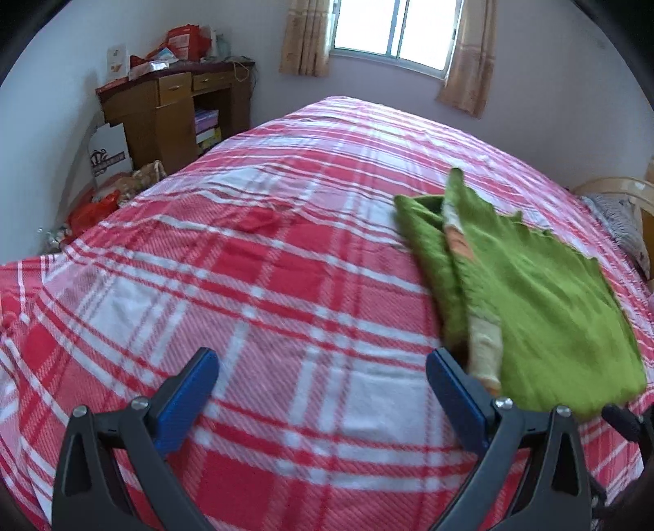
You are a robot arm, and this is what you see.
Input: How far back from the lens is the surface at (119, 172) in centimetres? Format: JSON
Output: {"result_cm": 105.3}
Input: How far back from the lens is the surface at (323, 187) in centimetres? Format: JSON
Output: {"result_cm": 23.5}
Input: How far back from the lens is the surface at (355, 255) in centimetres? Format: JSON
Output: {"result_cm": 17.6}
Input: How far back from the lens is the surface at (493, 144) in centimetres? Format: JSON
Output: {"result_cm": 149.9}
